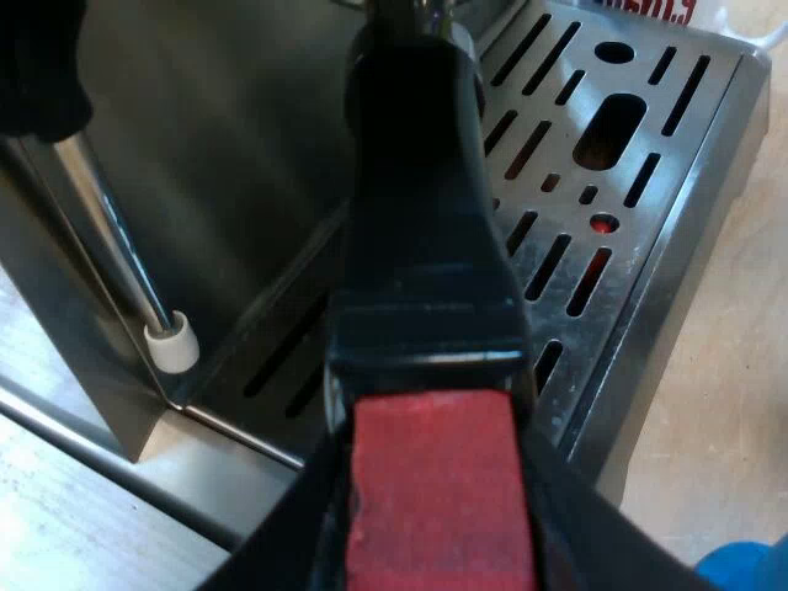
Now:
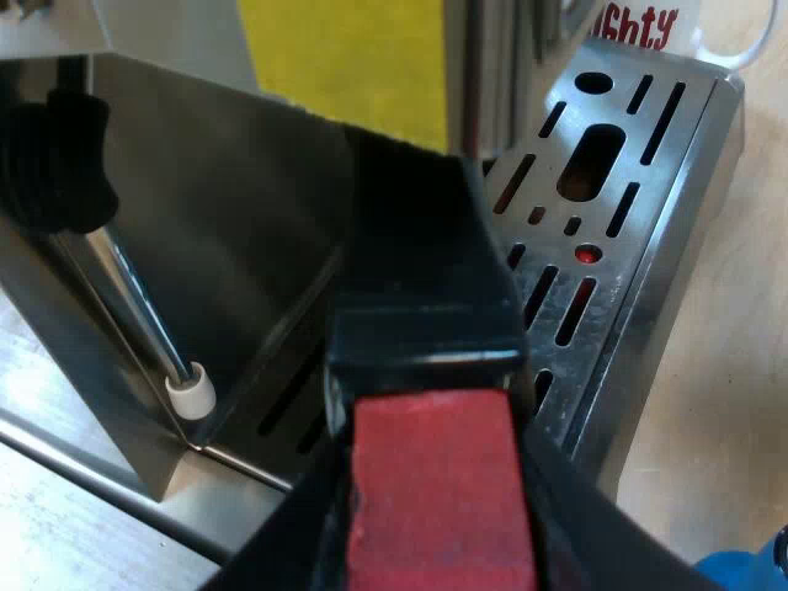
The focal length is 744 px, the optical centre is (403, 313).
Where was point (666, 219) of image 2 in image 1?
[688, 191]
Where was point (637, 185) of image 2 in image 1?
[657, 156]
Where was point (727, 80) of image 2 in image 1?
[753, 56]
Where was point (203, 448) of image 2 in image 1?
[185, 408]
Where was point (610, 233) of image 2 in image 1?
[628, 203]
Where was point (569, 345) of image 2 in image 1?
[581, 316]
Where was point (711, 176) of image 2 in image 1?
[735, 150]
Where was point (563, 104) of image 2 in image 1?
[581, 72]
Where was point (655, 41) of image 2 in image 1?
[679, 16]
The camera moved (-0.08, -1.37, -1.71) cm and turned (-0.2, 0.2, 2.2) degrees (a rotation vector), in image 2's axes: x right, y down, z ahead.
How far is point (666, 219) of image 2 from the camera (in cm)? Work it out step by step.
Match in image 1: (688, 191)
Lens distortion: small
With the camera's turn undone = (688, 191) rotated by (0.2, -0.2, -2.2) degrees = (680, 178)
Parallax in y = 178 - 219 = -41 px
Pixels from centre = 178 - 313 = -135 px
Depth = (focal length × move down - pixels from centre × move ahead) / parallax = (744 × (-1.37) - (-135) × (-1.71)) / (-41) = (-1019.28 - 230.85) / (-41) = -1250.13 / (-41) = 30.5 cm
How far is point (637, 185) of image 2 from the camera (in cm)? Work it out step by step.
Match in image 1: (657, 156)
Lens distortion: small
With the camera's turn undone = (657, 156) rotated by (0.2, -0.2, -2.2) degrees = (648, 144)
Parallax in y = 144 - 185 = -41 px
Pixels from centre = 144 - 313 = -169 px
Depth = (focal length × move down - pixels from centre × move ahead) / parallax = (744 × (-1.37) - (-169) × (-1.71)) / (-41) = (-1019.28 - 288.99) / (-41) = -1308.27 / (-41) = 31.9 cm
